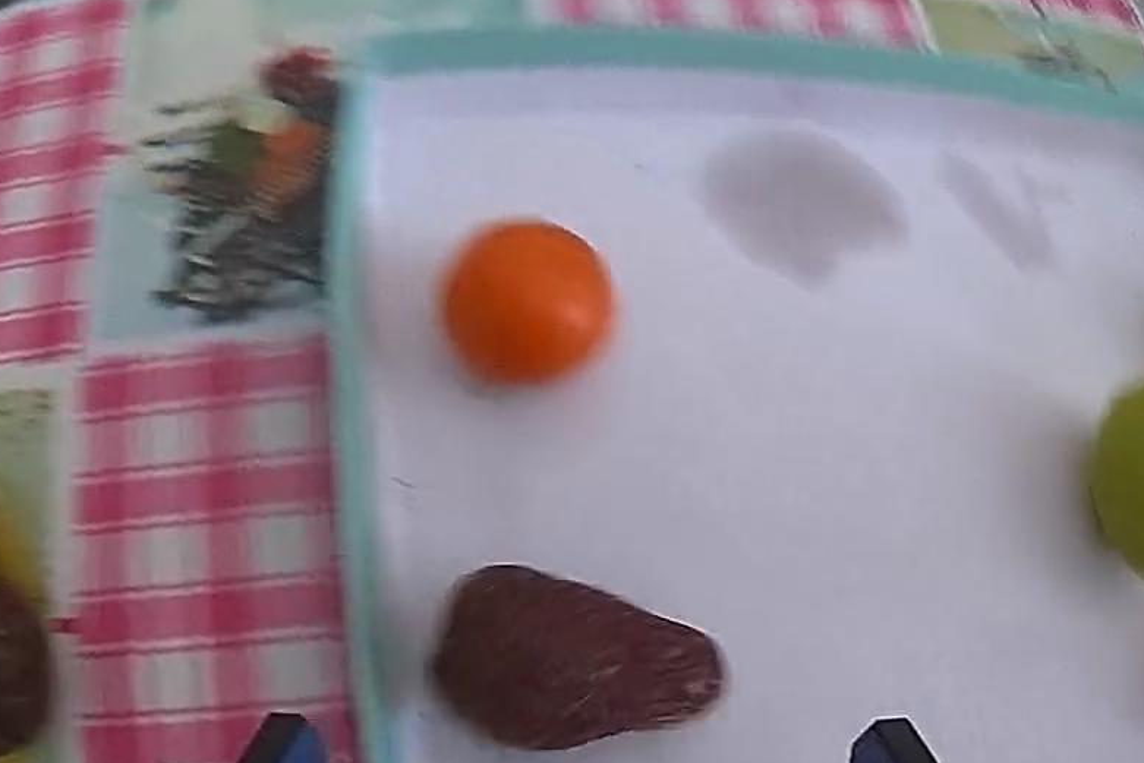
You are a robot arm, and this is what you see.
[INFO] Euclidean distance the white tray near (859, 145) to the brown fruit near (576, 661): 171 millimetres
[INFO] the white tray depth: 235 millimetres
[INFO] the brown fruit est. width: 31 millimetres
